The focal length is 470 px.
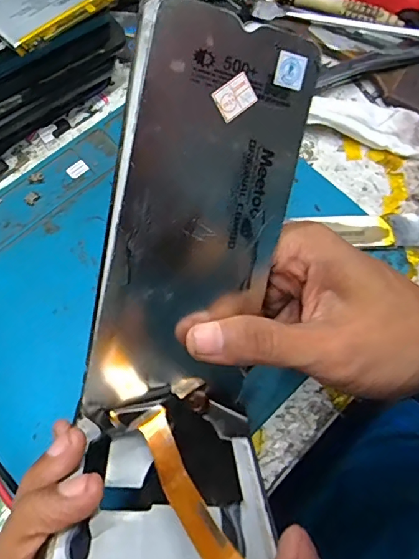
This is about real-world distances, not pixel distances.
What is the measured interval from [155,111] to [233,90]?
3.1 centimetres

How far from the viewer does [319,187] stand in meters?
0.290

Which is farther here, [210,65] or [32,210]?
[32,210]

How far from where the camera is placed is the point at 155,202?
6.51 inches

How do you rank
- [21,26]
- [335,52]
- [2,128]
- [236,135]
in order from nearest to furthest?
[236,135] < [21,26] < [2,128] < [335,52]

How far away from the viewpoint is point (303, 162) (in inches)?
11.57

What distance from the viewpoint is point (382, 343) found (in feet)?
0.638

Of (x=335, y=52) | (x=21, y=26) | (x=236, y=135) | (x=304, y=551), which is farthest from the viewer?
(x=335, y=52)

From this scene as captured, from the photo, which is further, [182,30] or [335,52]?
[335,52]

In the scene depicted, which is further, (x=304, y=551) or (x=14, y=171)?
(x=14, y=171)

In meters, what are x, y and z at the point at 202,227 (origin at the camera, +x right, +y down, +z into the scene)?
(-0.003, -0.020, 0.177)

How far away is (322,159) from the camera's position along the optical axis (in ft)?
0.975

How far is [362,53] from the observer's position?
1.037 feet

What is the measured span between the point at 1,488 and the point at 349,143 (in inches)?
10.54

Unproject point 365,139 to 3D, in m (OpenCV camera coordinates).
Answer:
(0.098, -0.089, 0.296)

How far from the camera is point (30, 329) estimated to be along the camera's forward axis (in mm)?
257

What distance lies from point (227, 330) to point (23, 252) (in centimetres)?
14.3

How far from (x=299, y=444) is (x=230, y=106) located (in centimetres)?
16.7

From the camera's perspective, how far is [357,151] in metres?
0.302

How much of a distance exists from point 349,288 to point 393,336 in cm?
2.4

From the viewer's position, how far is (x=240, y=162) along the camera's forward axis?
0.578ft

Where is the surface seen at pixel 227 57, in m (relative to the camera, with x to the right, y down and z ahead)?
(0.007, -0.079, 0.159)

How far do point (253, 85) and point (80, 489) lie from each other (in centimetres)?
14.8
